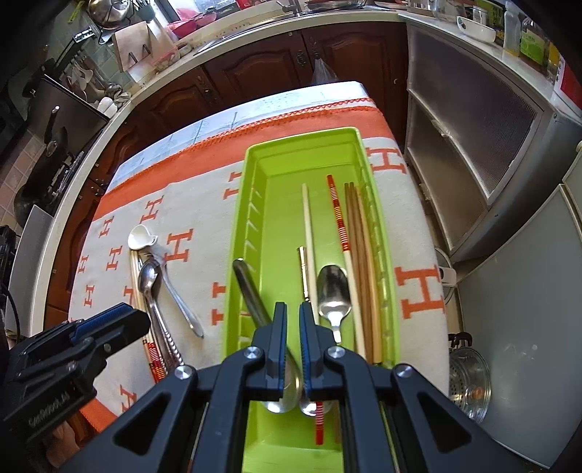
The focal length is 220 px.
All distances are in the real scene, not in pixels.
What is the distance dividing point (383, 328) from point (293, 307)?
7.8cm

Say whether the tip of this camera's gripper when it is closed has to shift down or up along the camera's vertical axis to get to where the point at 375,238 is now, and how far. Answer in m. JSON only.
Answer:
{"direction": "up", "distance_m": 0.046}

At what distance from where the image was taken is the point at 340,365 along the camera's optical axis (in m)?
0.072

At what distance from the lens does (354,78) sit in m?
0.628

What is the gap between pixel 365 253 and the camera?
7.14 inches

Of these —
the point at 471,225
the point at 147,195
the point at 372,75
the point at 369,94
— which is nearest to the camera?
the point at 147,195

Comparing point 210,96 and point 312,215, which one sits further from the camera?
point 210,96

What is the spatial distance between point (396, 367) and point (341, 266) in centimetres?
12.3

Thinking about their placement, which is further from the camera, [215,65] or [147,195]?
[215,65]

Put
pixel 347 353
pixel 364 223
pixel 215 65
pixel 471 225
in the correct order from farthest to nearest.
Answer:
pixel 215 65, pixel 471 225, pixel 364 223, pixel 347 353

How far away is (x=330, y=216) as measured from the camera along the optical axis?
0.210 meters

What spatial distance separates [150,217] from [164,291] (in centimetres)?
14.1

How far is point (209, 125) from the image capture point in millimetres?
375

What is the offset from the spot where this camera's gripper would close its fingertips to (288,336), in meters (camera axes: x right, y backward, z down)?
(-0.004, -0.047, 0.035)

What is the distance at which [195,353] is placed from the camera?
0.192 m

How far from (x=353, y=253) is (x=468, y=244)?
2.027ft

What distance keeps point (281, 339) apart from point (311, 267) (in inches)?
3.89

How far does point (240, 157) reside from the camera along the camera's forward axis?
0.950 ft

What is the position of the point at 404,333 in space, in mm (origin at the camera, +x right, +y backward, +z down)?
(90, -152, 66)

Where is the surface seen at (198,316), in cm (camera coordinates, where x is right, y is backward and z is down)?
(-9.6, -20.9, 6.8)

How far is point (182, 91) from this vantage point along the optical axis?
2.028 feet

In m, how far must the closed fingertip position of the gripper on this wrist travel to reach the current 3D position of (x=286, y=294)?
0.063

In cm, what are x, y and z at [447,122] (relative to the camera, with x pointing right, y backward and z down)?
(45.7, -45.1, -37.6)

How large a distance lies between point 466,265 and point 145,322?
92.0 centimetres

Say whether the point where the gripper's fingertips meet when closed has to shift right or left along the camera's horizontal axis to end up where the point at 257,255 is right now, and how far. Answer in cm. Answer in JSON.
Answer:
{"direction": "left", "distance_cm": 3.3}

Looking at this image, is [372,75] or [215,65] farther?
[372,75]

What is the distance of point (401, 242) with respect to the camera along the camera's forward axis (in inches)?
7.18
